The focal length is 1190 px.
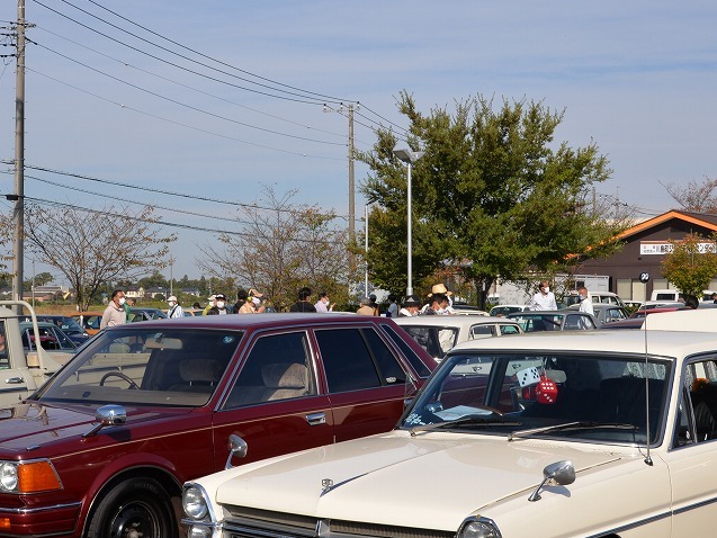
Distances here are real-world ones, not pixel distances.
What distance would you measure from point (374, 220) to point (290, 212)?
17753 mm

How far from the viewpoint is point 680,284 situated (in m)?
49.2

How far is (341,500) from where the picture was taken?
5.42 metres

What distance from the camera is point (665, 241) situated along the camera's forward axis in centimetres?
5585

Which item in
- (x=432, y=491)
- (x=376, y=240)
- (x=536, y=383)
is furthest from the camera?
(x=376, y=240)

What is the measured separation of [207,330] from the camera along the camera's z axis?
27.1 ft

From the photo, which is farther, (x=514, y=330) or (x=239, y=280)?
(x=239, y=280)

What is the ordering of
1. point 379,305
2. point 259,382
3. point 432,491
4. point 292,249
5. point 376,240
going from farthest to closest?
point 292,249
point 376,240
point 379,305
point 259,382
point 432,491

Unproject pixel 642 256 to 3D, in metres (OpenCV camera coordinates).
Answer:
(13.36, -0.59, 57.86)

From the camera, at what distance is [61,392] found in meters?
8.24

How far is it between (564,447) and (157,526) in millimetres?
2695

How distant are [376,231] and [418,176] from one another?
7.14 ft

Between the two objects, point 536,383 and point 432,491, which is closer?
point 432,491

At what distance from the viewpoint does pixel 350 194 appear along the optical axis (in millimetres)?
44984

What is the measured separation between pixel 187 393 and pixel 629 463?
10.5ft

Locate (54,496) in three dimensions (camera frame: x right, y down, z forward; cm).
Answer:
(-173, 130, 668)

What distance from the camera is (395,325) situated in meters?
9.51

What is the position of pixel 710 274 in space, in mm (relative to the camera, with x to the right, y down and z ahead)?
(13962, 221, 48890)

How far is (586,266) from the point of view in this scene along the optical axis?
61.8m

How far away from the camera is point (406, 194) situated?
35.2 meters

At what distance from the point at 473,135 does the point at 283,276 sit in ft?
52.1

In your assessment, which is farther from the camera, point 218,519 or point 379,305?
point 379,305

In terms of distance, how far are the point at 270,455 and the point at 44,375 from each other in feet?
12.1
